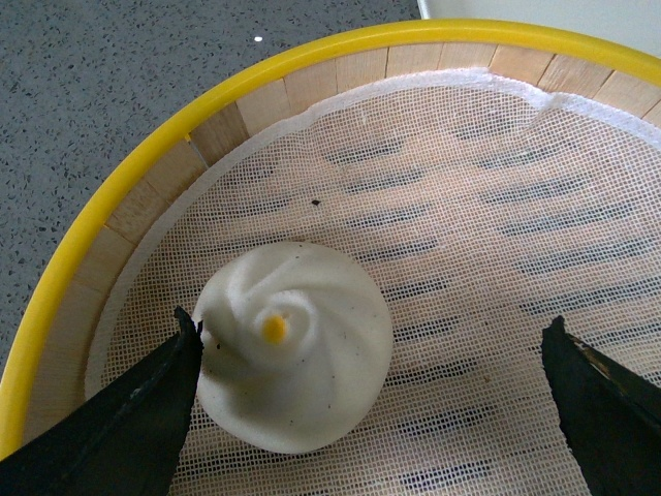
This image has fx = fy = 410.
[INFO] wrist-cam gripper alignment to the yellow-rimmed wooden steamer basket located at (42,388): 3.1 inches left; 0.4 inches down
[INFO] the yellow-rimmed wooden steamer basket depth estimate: 4.0 inches
